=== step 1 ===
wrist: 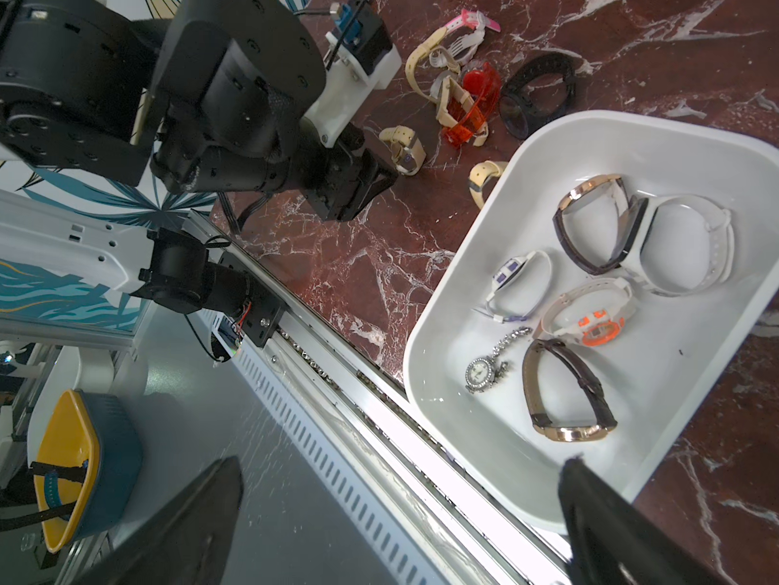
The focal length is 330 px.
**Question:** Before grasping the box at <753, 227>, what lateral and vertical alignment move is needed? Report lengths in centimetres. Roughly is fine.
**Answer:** right: 22 centimeters, then up: 3 centimeters

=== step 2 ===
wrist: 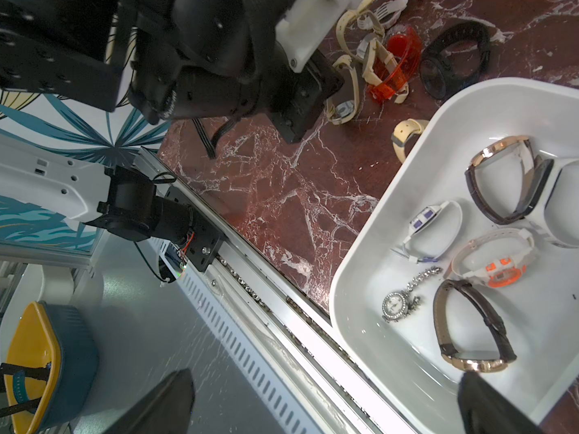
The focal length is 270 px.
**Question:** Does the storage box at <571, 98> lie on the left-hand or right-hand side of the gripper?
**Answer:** right

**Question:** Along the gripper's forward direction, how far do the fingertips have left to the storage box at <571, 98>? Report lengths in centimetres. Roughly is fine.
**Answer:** 15 centimeters

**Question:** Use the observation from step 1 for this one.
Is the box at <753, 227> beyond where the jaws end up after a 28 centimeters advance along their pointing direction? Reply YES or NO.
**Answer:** NO

